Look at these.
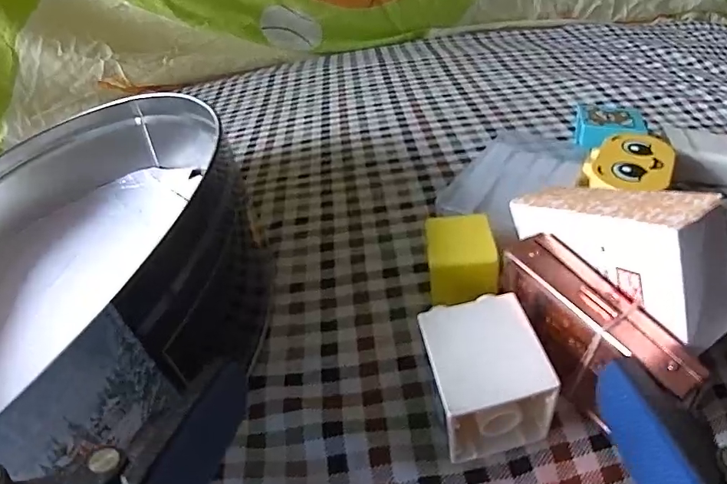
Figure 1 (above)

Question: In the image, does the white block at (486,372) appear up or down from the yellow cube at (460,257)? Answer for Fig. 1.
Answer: Down

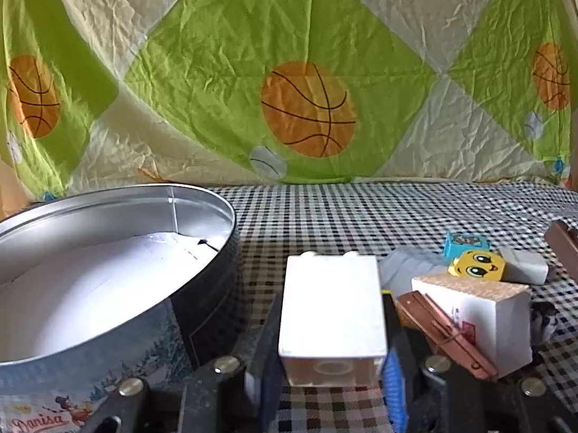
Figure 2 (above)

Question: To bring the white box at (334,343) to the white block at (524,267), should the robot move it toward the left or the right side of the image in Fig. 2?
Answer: Right

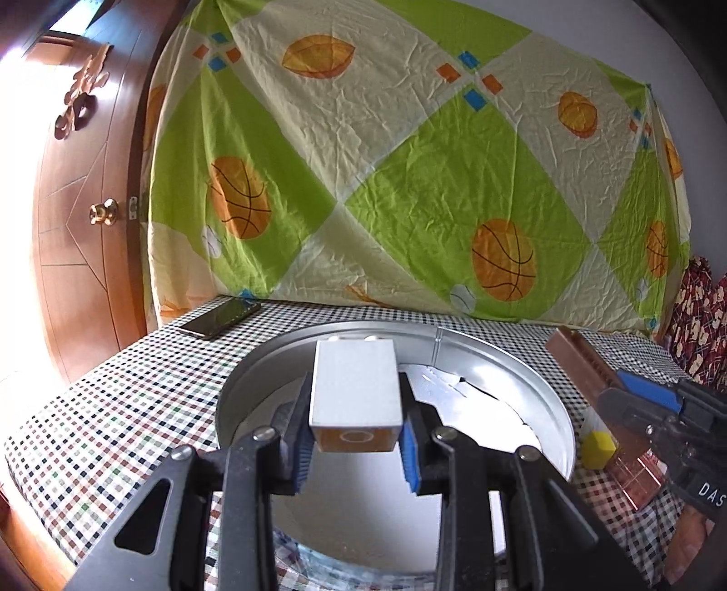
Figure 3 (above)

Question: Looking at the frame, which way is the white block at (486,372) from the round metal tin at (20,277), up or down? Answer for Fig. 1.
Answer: Down

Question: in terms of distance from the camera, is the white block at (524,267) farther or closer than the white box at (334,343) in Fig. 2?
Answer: Farther

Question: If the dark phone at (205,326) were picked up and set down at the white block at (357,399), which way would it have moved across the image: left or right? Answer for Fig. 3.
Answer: Right

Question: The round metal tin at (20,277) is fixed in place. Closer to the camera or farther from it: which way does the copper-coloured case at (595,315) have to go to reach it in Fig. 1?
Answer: Farther

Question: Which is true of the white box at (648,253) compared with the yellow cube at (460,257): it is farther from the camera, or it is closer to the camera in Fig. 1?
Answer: Closer

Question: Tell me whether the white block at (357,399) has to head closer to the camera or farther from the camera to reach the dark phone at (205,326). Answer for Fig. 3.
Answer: Farther

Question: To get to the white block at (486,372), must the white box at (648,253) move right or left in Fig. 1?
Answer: Left

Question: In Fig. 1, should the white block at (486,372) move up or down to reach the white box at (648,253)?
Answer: Up

